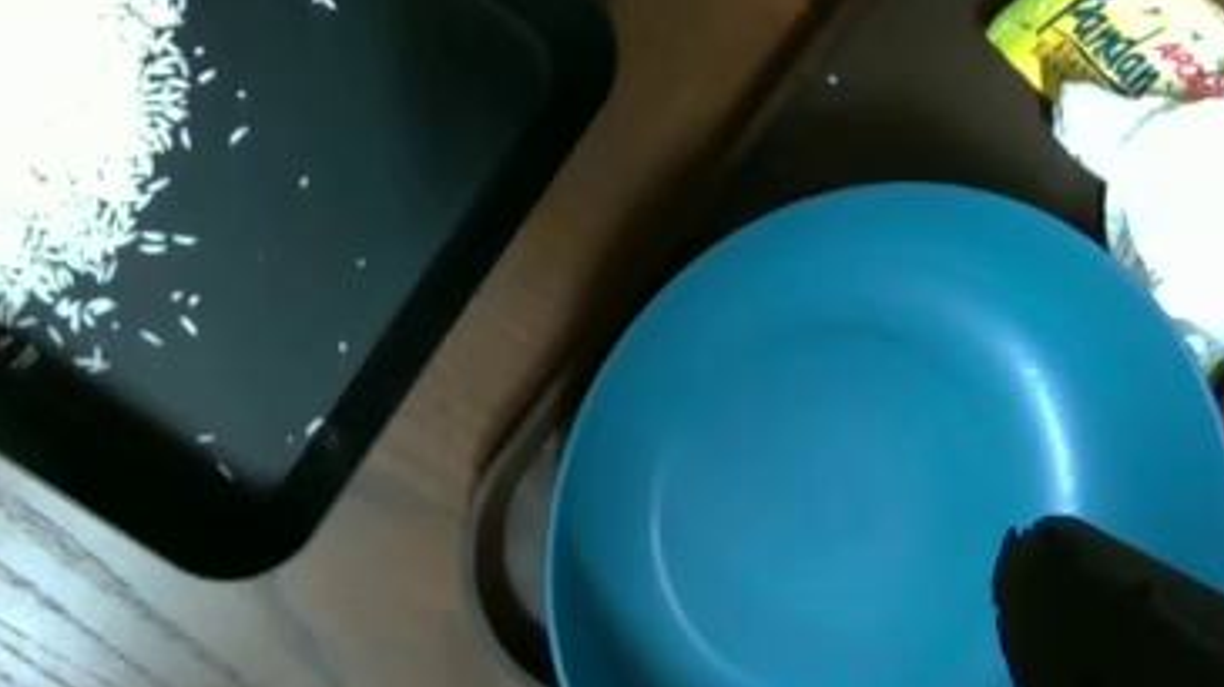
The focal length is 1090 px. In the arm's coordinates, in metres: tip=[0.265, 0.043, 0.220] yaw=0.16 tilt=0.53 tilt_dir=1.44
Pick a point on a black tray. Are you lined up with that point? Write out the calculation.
Black tray: pixel (410, 98)
Spot straight below the gripper: (347, 345)
Offset right in the image ≈ 0.017 m
Offset up in the image ≈ 0.072 m
Image right, in the arm's axes = (cos(yaw), sin(yaw)) = (cos(0.16), sin(0.16)) = (0.987, 0.159)
Image up, in the arm's axes = (-sin(yaw), cos(yaw)) = (-0.159, 0.987)
Move = offset right · image right + offset up · image up = 0.017 · (0.987, 0.159) + 0.072 · (-0.159, 0.987) = (0.005, 0.074) m
New position = tip + move = (0.265, 0.043) + (0.005, 0.074) = (0.270, 0.117) m
Length of the move = √(0.005² + 0.074²) = 0.074 m
Lined up (within 0.02 m)? 0.074 ≥ 0.02, so no
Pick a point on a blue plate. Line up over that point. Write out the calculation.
Blue plate: pixel (900, 380)
Spot straight below the gripper: (347, 345)
Offset right in the image ≈ 0.171 m
Offset up in the image ≈ -0.011 m
Image right, in the arm's axes = (cos(yaw), sin(yaw)) = (cos(0.16), sin(0.16)) = (0.987, 0.159)
Image up, in the arm's axes = (-sin(yaw), cos(yaw)) = (-0.159, 0.987)
Move = offset right · image right + offset up · image up = 0.171 · (0.987, 0.159) + (-0.011) · (-0.159, 0.987) = (0.171, 0.016) m
New position = tip + move = (0.265, 0.043) + (0.171, 0.016) = (0.436, 0.059) m
Length of the move = √(0.171² + 0.016²) = 0.172 m
Already lined up (within 0.02 m)? 0.172 ≥ 0.02, so no
